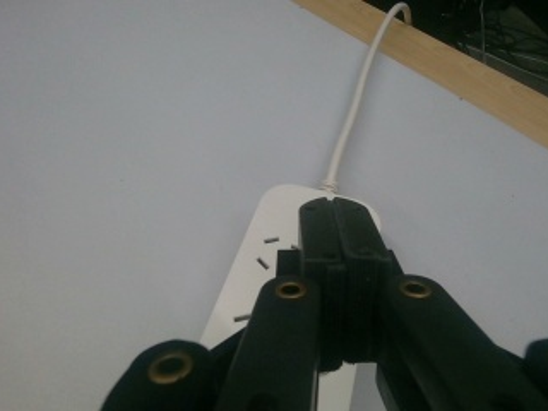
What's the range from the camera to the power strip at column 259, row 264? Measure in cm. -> 18.1 cm
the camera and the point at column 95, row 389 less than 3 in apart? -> no
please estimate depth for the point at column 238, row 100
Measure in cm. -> 30.1 cm
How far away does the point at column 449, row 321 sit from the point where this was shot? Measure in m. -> 0.060 m
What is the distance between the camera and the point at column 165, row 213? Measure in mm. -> 235 mm
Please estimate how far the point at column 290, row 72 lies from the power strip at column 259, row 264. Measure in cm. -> 20.5 cm
